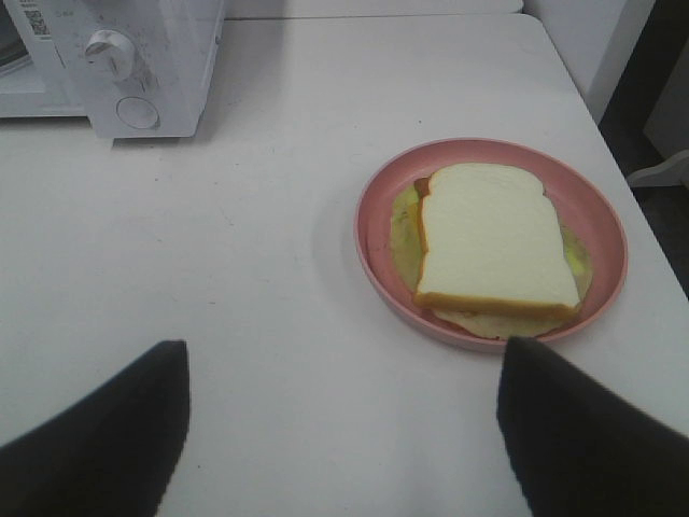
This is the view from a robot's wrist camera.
| the microwave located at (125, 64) horizontal side vs hand | left |
| the microwave approach depth from the gripper tips | 14.1 inches |
| the round button located at (137, 112) left/right of gripper | left |
| side shift to align with the pink plate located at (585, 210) | right 8.1 inches |
| required vertical fingertip shift to the round button located at (137, 112), wrist frame | up 0.1 inches |
